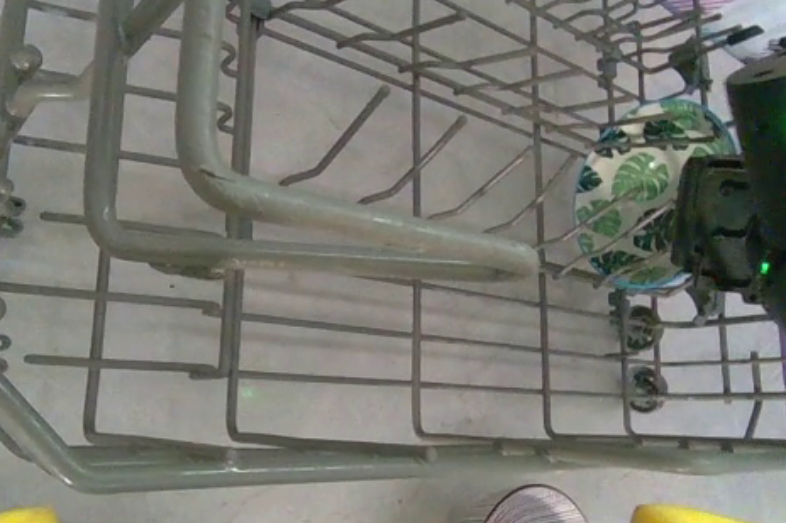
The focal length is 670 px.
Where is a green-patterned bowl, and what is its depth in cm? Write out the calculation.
Location: (627, 185)
Edge pixels: (610, 274), (684, 100)
Span in pixels = √((684 - 610)² + (274 - 100)²) = 189 px
Real span ≈ 11.9 cm
Depth = focal length × real span / span in pixels = 670 × 11.9 / 189 = 42.2 cm
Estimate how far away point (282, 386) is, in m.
0.344
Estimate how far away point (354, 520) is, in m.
0.357
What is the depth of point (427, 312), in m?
0.412
